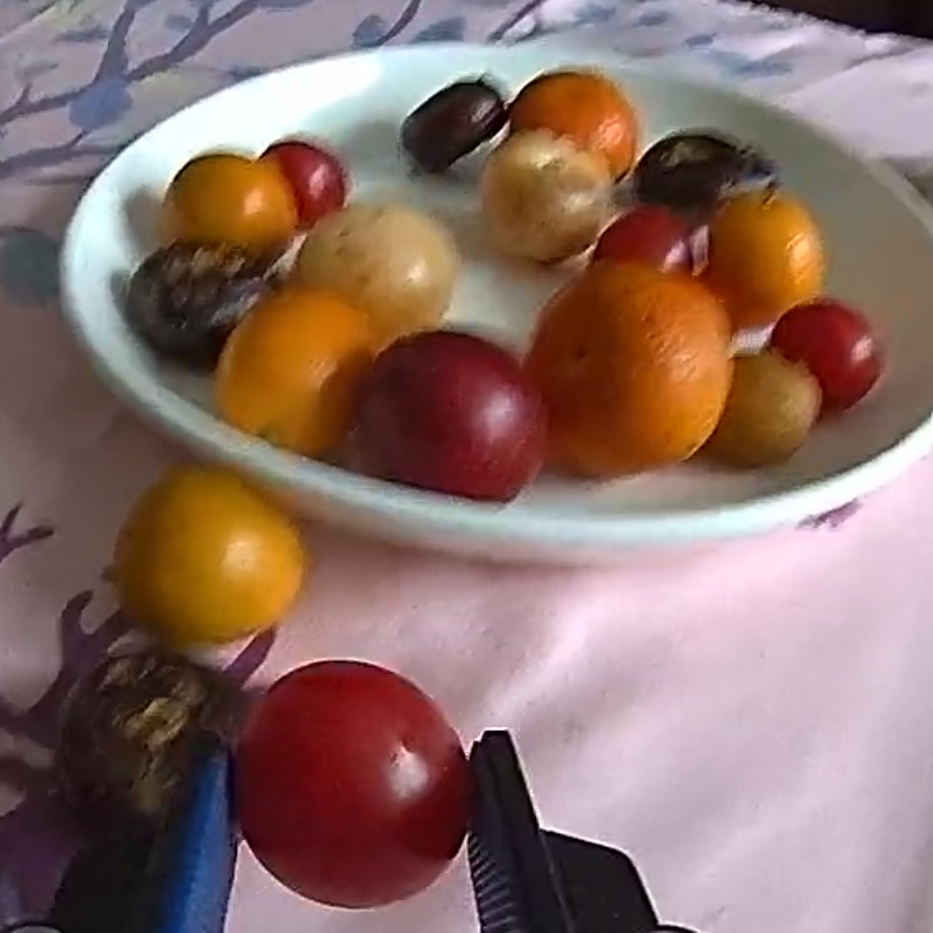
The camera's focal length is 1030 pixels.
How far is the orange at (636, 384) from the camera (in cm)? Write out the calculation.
Physical span ≈ 4.5 cm
Endpoints: (608, 263), (655, 467)
Span in the image = √((655 − 608)² + (467 − 263)²) = 209 px
Depth = focal length × physical span / span in the image = 1030 × 4.5 / 209 = 22.2 cm
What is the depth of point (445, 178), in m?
0.343
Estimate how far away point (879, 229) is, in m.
0.284
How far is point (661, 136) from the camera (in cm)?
34.5
